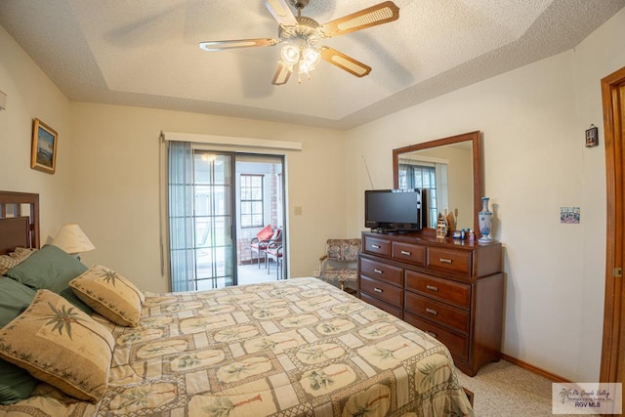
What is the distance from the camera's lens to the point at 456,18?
194 cm

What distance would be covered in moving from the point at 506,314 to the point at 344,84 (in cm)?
279

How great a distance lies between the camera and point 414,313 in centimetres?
257

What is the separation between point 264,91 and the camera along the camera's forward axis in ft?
9.84

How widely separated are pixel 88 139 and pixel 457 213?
4.00 metres

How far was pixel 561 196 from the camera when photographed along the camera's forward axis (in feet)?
6.74

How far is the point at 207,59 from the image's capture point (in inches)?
100

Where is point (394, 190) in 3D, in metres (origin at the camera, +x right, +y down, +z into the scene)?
(0.96, -0.21, 3.13)

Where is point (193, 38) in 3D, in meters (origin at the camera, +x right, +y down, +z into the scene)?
(-1.01, -1.44, 2.27)

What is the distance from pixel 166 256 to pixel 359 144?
3.03m

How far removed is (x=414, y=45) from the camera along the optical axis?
7.33 feet

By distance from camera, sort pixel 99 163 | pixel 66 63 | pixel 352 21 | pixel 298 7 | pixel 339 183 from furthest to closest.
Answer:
pixel 339 183 > pixel 99 163 > pixel 66 63 > pixel 298 7 > pixel 352 21

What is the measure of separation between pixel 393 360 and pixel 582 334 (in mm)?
1756

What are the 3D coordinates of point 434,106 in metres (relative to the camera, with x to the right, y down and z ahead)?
(1.34, -1.12, 2.94)

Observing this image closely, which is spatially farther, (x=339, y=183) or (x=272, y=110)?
(x=339, y=183)

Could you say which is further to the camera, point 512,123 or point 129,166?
point 129,166

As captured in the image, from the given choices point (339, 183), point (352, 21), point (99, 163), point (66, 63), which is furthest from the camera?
point (339, 183)

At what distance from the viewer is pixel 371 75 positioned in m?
2.71

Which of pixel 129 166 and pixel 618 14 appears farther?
pixel 129 166

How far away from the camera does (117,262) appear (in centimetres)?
302

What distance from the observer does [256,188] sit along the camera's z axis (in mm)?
5910

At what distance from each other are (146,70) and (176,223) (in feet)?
5.36

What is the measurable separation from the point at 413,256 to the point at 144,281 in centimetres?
301
